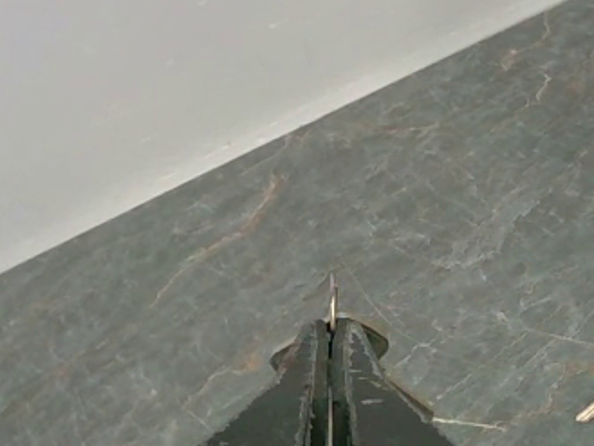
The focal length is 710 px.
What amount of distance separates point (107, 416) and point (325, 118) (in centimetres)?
36.6

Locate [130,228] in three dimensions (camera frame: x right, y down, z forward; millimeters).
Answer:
(-165, 6, 721)

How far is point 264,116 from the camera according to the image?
0.760 m

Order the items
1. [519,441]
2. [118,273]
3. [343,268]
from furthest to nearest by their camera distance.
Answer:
[118,273], [343,268], [519,441]

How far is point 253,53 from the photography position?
0.719m

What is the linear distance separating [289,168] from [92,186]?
8.28 inches

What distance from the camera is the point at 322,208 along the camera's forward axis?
25.24 inches

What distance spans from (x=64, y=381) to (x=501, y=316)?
36.2 centimetres

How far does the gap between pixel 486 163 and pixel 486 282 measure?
0.134 meters

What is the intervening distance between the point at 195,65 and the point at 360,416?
0.649m

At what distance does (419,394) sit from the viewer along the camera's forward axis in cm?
47.2

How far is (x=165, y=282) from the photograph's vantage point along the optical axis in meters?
0.644

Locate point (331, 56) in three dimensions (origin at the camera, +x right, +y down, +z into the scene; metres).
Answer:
(0.036, -0.172, 0.744)

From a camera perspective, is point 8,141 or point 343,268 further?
point 8,141

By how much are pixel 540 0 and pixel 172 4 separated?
1.281 ft

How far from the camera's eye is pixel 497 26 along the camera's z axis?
754 mm

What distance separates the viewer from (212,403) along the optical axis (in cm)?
52.8

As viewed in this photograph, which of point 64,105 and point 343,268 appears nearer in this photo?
point 343,268

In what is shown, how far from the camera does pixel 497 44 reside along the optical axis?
0.732 meters

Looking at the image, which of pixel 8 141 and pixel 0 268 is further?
pixel 0 268

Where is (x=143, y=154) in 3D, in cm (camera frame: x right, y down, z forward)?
(-15.7, -7.0, 74.5)

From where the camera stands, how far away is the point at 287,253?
0.615 m

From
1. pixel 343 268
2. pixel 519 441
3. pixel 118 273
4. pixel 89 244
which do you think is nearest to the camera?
pixel 519 441
